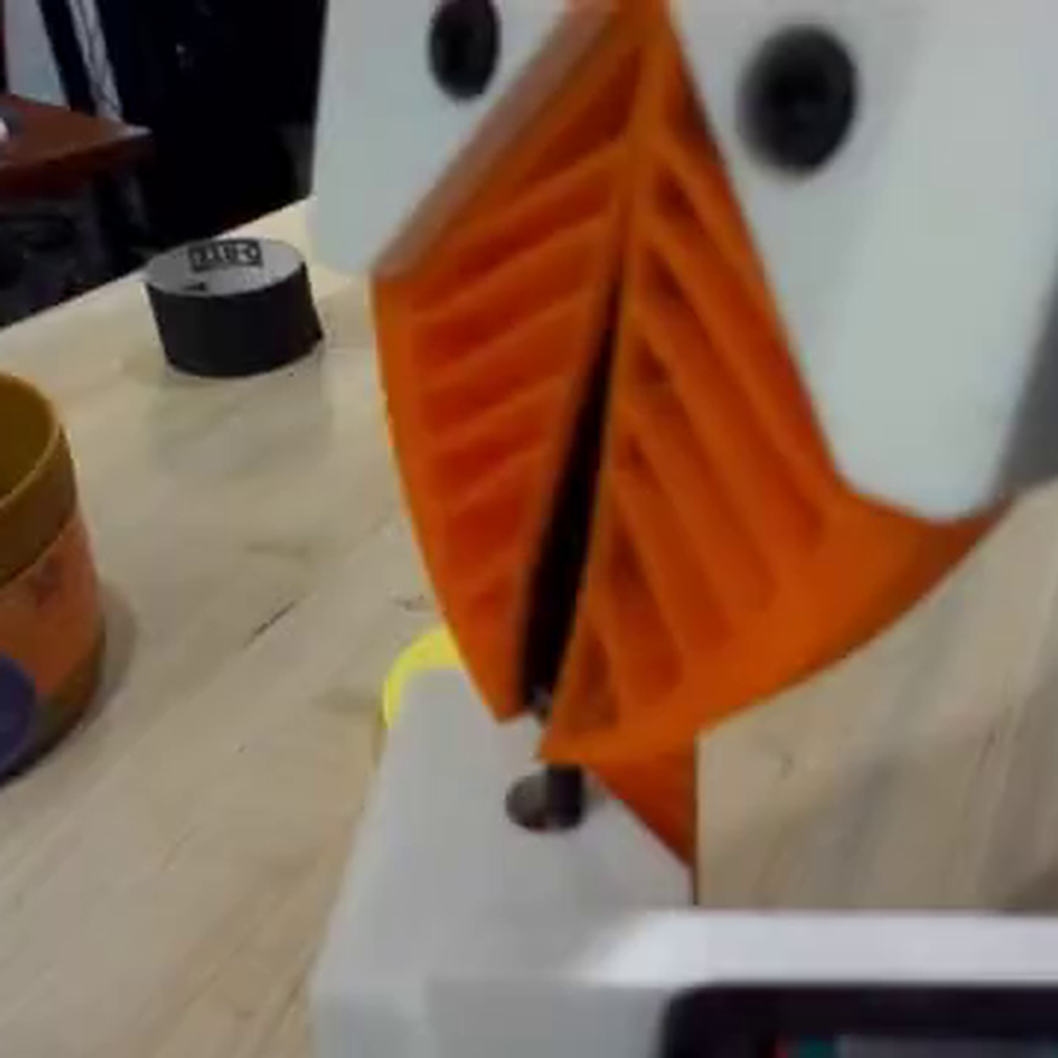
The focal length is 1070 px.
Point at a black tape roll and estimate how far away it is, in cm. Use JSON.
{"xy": [233, 304], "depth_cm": 57.1}
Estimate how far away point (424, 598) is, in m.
0.44
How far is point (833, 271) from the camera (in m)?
0.09
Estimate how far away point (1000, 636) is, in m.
0.44
